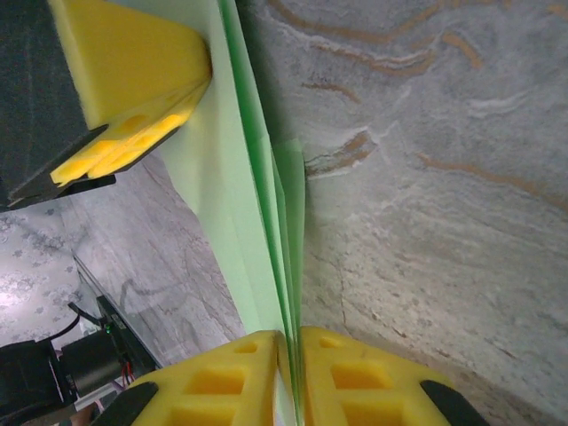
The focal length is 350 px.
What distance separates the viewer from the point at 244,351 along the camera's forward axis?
0.078m

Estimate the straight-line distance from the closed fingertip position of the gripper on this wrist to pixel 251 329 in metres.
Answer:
0.049

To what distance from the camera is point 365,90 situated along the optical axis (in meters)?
0.074

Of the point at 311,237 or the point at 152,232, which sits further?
the point at 152,232

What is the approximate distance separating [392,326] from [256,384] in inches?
1.60

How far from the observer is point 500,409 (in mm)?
71

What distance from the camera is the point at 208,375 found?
2.82 inches

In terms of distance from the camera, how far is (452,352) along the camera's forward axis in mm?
76

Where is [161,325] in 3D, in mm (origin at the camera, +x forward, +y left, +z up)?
(277, 100, -90)

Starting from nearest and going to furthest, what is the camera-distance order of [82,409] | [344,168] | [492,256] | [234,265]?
[492,256] → [344,168] → [234,265] → [82,409]

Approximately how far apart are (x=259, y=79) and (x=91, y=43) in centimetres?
4.2

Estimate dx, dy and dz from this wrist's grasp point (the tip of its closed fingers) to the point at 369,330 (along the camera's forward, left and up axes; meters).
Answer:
(0.001, -0.022, 0.003)

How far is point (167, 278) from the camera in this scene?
0.224 metres

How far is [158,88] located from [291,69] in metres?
0.035

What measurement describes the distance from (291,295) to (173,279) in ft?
0.464

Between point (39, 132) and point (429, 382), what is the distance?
0.344 feet

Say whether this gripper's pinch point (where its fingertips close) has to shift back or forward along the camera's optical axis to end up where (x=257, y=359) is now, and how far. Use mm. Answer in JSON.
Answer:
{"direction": "back", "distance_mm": 21}

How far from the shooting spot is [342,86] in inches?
3.07

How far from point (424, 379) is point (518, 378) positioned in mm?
19

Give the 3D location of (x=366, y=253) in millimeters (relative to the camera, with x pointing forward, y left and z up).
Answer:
(87, -20, -10)

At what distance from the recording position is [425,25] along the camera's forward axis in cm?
6.1

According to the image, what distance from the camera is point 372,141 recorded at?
0.076m

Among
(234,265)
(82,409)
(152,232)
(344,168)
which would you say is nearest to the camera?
(344,168)

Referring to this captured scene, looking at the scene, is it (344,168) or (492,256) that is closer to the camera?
(492,256)

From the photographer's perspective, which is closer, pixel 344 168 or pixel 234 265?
pixel 344 168

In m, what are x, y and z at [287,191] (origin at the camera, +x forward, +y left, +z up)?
(0.099, -0.001, 0.006)

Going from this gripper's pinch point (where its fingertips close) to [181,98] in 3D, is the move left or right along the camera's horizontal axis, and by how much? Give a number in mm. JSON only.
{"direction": "left", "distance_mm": 32}
